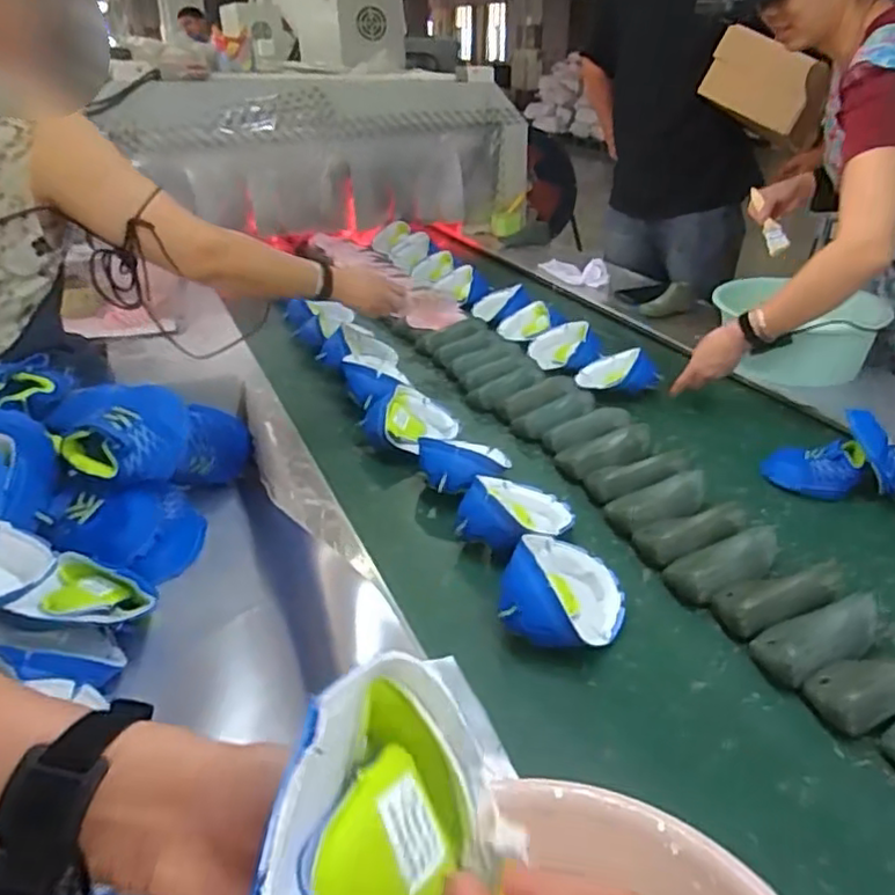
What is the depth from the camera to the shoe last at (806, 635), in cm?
73.2
